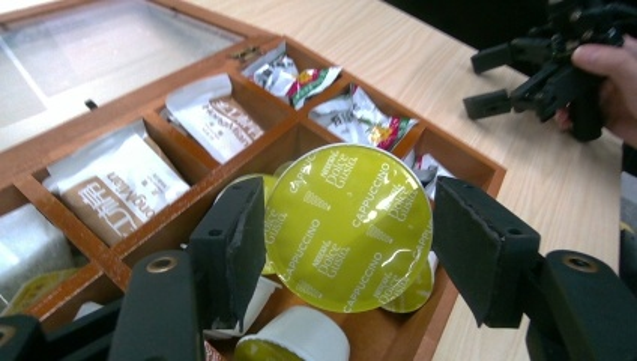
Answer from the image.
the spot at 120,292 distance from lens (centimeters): 13.7
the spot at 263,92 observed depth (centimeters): 21.5
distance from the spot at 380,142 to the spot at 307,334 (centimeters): 13.4
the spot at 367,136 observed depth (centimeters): 22.2
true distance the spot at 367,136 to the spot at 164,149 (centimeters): 12.7
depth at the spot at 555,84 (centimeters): 27.4
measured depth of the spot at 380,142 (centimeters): 22.1
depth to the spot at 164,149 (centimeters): 18.4
